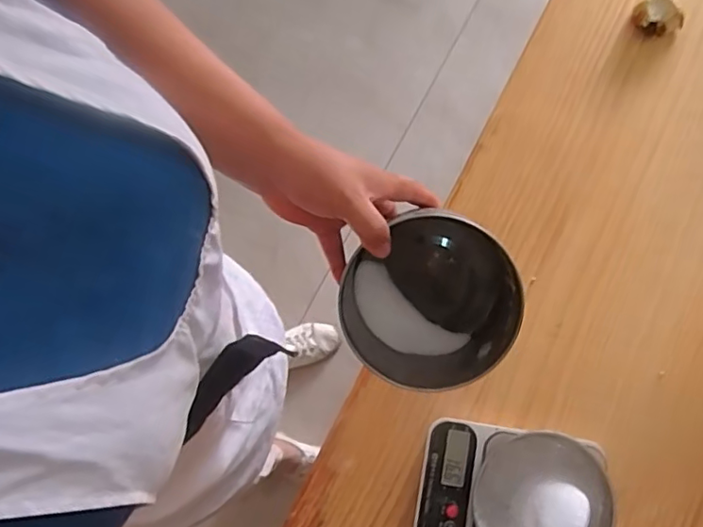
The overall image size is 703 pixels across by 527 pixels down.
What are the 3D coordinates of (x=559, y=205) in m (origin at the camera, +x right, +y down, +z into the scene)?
(0.229, -0.064, 0.614)

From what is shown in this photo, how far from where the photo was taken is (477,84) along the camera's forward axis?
1.486 m

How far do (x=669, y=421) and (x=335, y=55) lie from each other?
51.47 inches

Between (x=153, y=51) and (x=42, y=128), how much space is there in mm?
153

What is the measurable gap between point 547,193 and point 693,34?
0.265 m

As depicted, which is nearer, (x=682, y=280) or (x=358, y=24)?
(x=682, y=280)

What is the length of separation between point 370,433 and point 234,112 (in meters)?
0.349

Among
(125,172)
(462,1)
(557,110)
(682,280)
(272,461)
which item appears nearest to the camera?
(125,172)

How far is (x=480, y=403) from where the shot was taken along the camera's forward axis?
571 millimetres

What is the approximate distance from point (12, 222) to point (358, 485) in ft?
1.416

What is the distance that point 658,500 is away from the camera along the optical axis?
0.527 m

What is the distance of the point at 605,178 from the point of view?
0.619 metres

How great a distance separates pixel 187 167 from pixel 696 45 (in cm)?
62.3

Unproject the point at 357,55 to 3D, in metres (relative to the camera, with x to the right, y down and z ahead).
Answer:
(0.026, -0.542, 1.564)

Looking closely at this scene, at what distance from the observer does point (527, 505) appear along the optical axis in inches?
20.15

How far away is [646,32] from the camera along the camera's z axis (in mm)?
654

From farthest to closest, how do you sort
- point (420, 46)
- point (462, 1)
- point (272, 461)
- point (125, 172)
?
point (462, 1)
point (420, 46)
point (272, 461)
point (125, 172)

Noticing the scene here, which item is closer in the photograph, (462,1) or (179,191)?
(179,191)

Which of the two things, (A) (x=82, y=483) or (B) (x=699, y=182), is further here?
(B) (x=699, y=182)

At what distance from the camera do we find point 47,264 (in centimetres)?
24.6

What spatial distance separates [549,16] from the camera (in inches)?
27.22

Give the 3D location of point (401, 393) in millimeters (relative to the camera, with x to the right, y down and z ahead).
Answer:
(55, 137, 598)

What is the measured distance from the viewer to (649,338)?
57.1 centimetres
